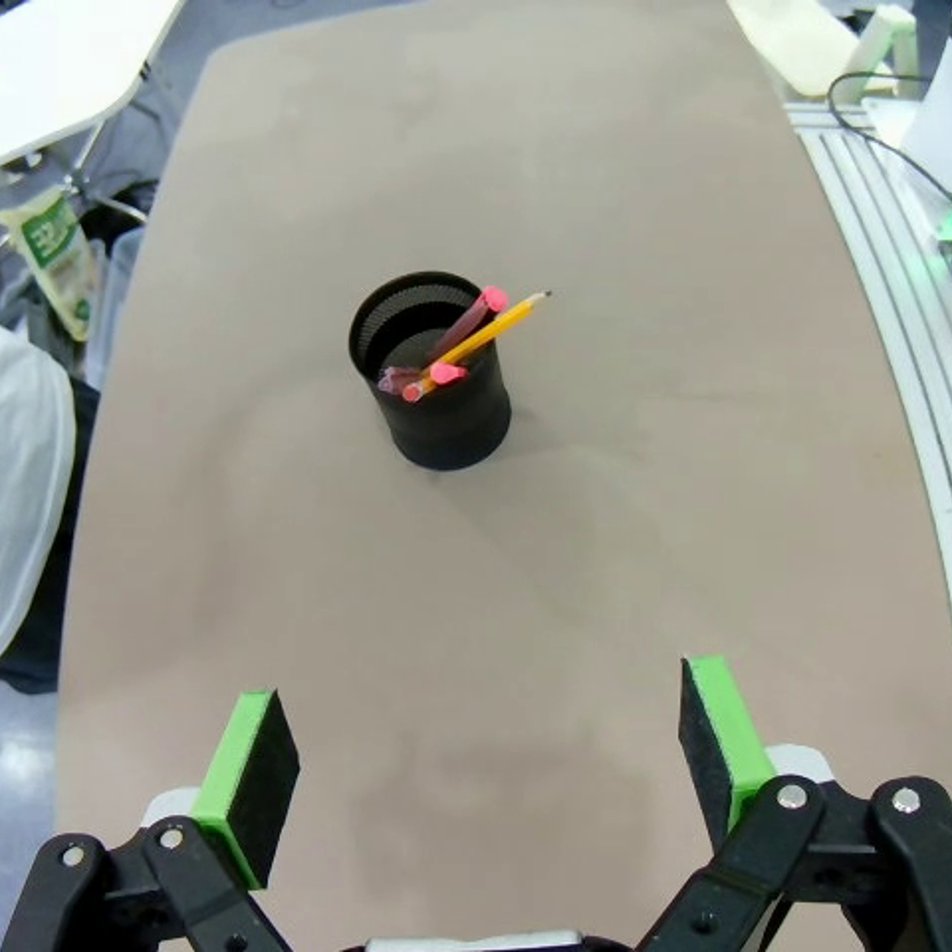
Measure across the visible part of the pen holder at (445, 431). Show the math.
Real span ≈ 12.4 cm
Edges: (402, 278), (456, 469)
Span in pixels = √((456 - 402)² + (469 - 278)²) = 198 px
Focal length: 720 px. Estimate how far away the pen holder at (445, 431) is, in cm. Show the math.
Depth = focal length × real span / span in pixels = 720 × 12.4 / 198 = 45.1 cm
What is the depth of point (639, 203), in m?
0.527
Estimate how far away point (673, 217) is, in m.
0.518
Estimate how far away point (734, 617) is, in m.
0.403
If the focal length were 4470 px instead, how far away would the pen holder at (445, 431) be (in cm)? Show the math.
Depth = focal length × real span / span in pixels = 4470 × 12.4 / 198 = 279.9 cm
